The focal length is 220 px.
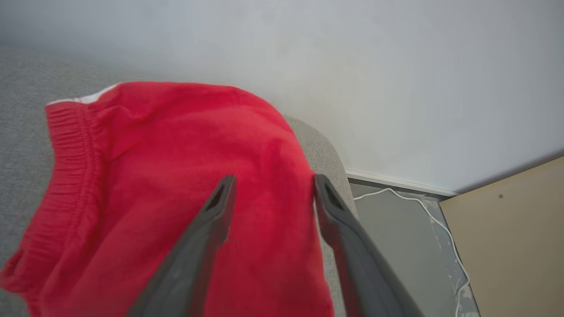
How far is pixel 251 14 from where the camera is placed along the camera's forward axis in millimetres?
284

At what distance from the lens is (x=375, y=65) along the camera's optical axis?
37.6 cm

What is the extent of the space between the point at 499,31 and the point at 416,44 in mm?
144

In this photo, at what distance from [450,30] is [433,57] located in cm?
5.0

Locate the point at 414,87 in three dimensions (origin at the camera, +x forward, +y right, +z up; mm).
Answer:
(432, 271, 143)

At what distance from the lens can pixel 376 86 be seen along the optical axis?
42.1 centimetres

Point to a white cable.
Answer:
(423, 206)

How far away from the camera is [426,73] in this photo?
1.322ft

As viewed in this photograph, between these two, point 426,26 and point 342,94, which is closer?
point 426,26

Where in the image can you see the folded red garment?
(176,145)

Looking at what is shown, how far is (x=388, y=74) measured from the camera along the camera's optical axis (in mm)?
397

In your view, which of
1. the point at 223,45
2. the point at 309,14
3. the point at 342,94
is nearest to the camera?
the point at 309,14

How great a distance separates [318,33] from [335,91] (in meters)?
0.13

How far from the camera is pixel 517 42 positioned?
351mm

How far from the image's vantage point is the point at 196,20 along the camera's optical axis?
0.945 feet

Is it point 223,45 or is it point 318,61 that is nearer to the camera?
point 223,45

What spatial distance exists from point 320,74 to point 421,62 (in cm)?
18.0

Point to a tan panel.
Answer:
(511, 234)

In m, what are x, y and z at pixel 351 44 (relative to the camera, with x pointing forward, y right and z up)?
(0.335, 0.111, 0.179)

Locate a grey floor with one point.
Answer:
[396,229]

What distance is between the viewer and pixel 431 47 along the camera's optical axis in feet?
1.15
